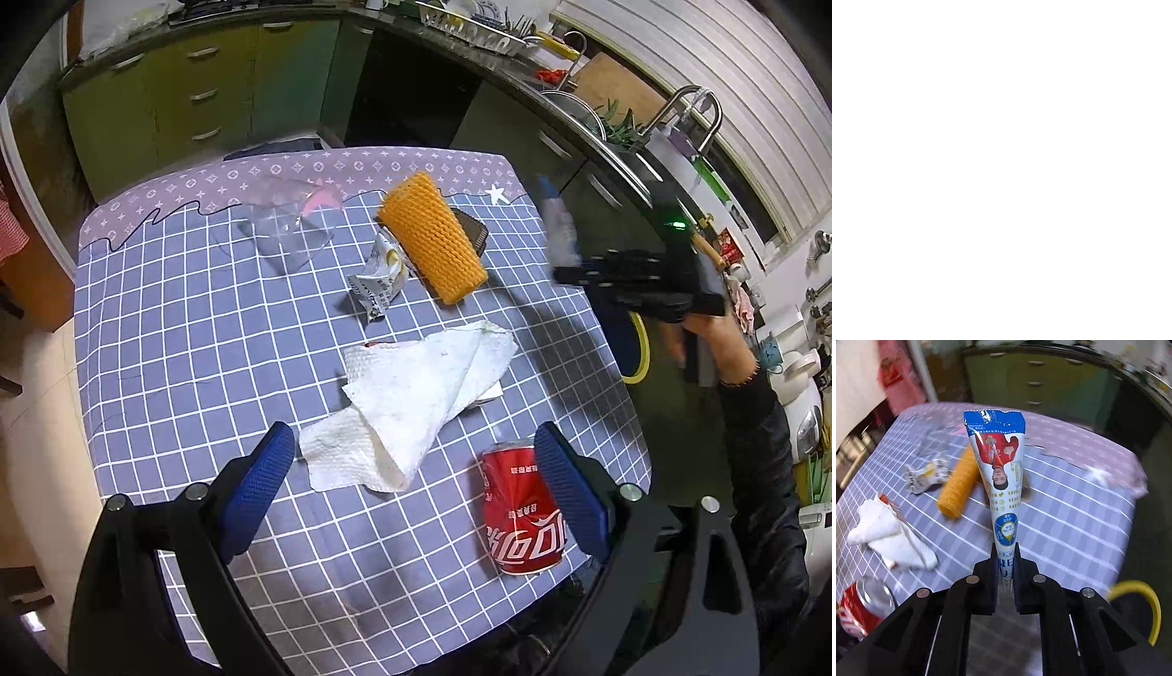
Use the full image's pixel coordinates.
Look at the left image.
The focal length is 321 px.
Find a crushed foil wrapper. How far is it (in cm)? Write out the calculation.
Pixel: (379, 281)
Endpoints: (361, 306), (399, 246)
Span in the image = sqrt((399 - 361)^2 + (306 - 246)^2) = 71 px
Real span: about 6.5 cm
Depth = focal length * real span / span in the image = 321 * 6.5 / 71 = 29.4 cm
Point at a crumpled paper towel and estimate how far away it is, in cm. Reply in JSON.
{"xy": [410, 406], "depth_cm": 21.9}
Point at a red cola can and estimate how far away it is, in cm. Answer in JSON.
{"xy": [522, 512], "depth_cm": 20.3}
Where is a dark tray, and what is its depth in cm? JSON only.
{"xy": [475, 231], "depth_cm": 34.9}
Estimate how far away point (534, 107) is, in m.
0.646
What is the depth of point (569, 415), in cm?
31.9
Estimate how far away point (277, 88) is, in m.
1.050
